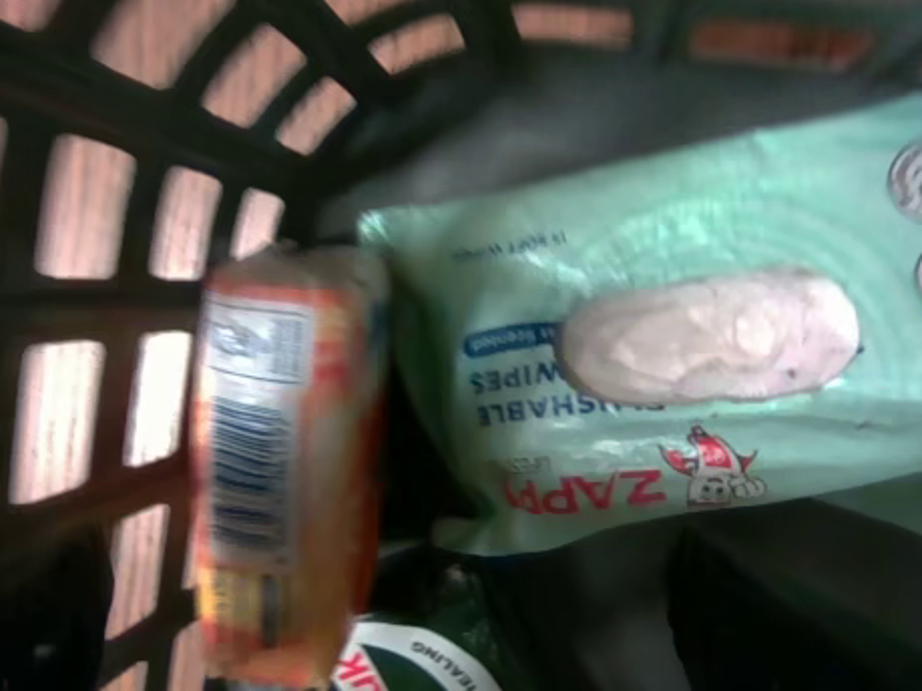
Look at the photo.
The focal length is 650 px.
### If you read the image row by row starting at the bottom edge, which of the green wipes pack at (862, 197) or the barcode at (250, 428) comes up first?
The barcode.

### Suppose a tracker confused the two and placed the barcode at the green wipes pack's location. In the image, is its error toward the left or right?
Right.

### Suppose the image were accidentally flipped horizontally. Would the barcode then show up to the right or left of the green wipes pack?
Right.

